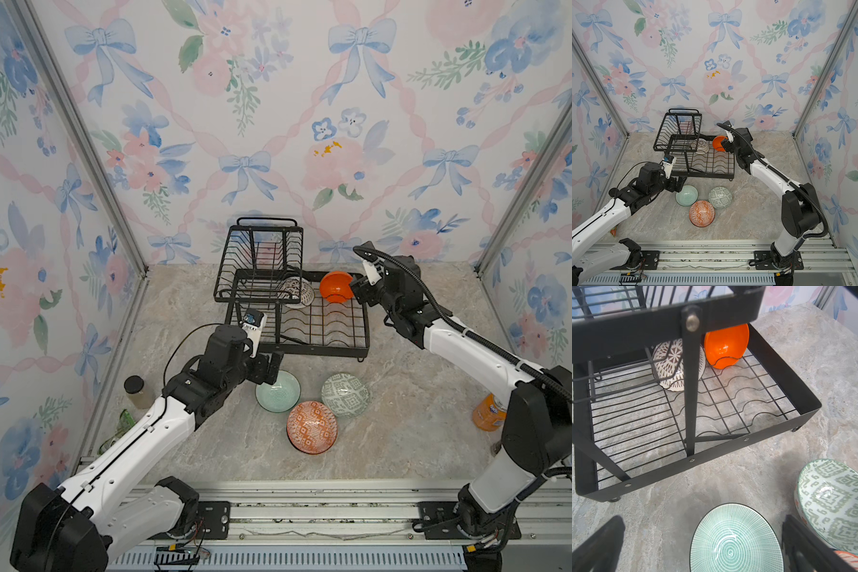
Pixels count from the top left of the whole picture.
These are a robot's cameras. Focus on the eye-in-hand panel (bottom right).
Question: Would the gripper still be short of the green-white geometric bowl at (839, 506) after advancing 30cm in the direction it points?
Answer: No.

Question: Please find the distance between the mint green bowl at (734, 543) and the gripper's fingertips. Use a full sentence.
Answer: Measured at the fingertips, my distance to the mint green bowl at (734, 543) is 18.5cm.

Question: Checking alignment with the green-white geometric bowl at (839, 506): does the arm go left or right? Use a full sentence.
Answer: To reach the green-white geometric bowl at (839, 506), the hand has to go right.

